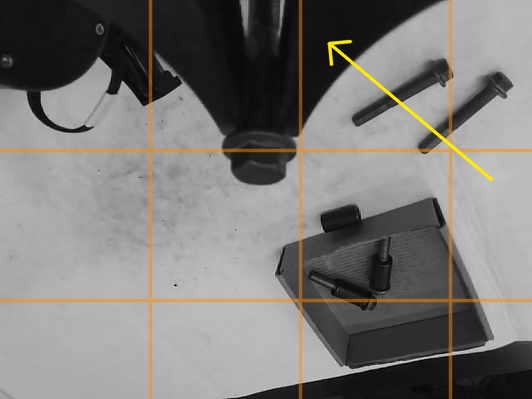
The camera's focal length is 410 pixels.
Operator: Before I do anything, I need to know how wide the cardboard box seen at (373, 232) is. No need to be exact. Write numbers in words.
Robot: Sixteen centimetres
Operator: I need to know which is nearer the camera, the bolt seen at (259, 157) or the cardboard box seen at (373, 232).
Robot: The bolt
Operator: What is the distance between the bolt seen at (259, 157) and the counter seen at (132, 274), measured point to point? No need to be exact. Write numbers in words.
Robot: Forty centimetres
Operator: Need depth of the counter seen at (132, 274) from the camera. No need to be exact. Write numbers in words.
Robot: Forty-seven centimetres
